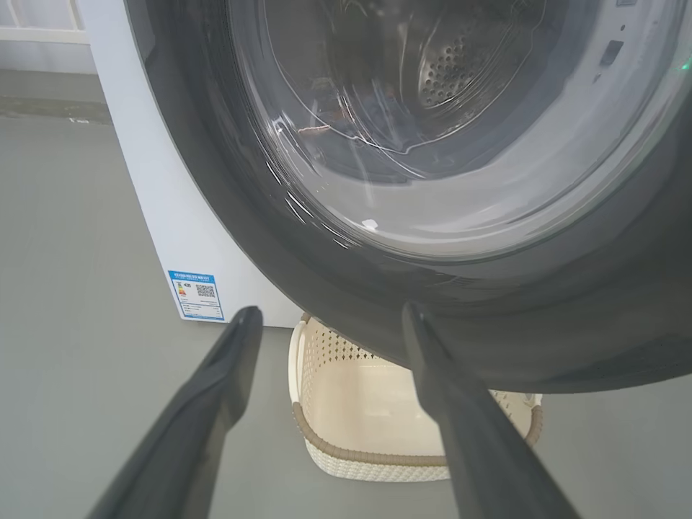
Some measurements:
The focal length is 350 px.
### please estimate depth for the spot at column 104, row 282
64.9 centimetres, roughly.

### Checking: how far is the spot at column 235, row 498 from the spot at column 682, row 399?
Close to 71.5 centimetres.

### Let me check the distance from the spot at column 104, row 282 to the spot at column 214, row 226.
Somewhere around 35.9 centimetres.

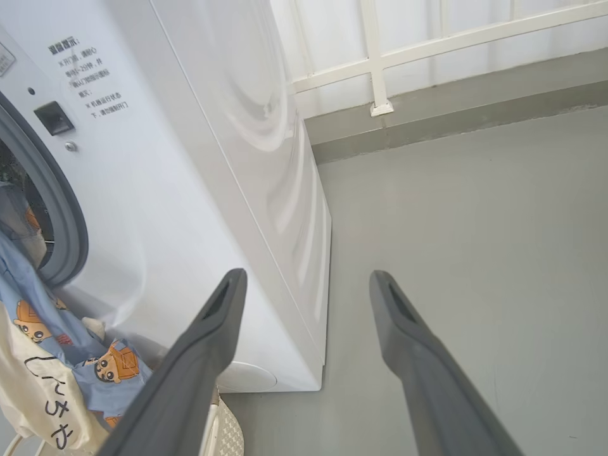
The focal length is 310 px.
### please estimate depth for the spot at column 366, row 419
40.1 centimetres, roughly.

### Checking: how far is the spot at column 92, row 266 from the spot at column 366, row 419?
Close to 38.2 centimetres.

### Let me check the distance from the spot at column 487, row 342 to the spot at column 75, row 171.
Somewhere around 52.4 centimetres.

